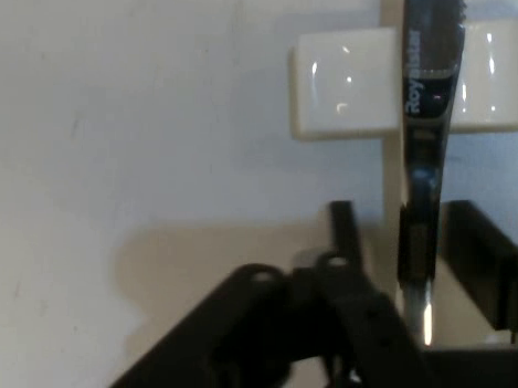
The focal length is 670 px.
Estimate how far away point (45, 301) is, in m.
0.22
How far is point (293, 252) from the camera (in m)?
0.21
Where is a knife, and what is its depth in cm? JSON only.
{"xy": [432, 45], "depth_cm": 19.2}
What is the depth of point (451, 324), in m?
0.21
